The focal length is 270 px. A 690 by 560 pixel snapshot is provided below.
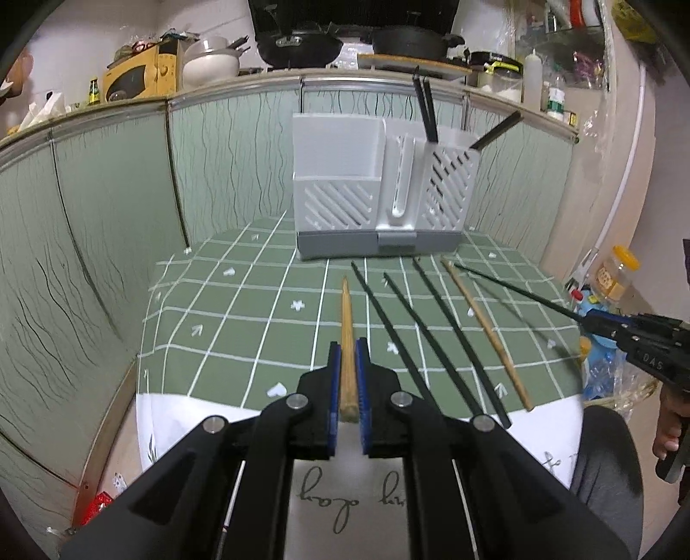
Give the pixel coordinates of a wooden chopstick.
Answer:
[346, 327]

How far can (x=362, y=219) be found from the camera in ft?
1.071

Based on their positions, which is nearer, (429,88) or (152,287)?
(429,88)

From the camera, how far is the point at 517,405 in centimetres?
18.2

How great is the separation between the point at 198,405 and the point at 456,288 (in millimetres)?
306

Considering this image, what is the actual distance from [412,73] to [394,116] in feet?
1.357

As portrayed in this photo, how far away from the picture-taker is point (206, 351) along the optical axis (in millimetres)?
217

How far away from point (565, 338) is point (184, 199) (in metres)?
1.037

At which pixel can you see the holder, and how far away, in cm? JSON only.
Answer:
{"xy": [380, 189], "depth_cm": 30.7}

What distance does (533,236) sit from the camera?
75.8 centimetres

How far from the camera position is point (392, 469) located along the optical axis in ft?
0.482

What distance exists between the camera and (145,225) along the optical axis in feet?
2.026

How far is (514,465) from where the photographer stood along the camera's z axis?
1.85 inches

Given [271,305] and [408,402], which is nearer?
[408,402]

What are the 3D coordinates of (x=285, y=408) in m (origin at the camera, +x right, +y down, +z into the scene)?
(-0.019, 0.038, 0.075)

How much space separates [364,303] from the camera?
28.3 cm

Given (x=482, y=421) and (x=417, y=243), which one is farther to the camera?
(x=417, y=243)

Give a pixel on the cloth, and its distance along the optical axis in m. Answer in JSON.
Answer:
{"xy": [224, 327], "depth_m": 0.244}

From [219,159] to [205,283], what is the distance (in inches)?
22.94

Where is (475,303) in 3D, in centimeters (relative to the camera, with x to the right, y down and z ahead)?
(15.3, 1.9, 28.5)
